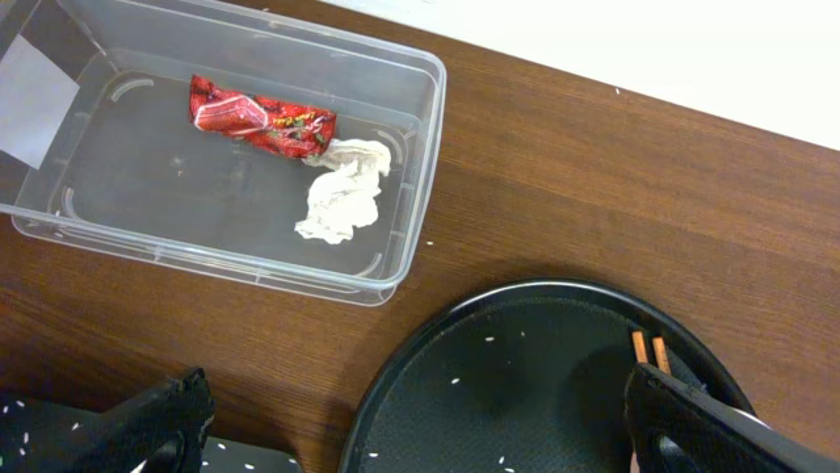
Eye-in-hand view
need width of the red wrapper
4.4 centimetres
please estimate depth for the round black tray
35.7 centimetres
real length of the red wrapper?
13.3 centimetres
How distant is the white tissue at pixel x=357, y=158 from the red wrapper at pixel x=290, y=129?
6.8 centimetres
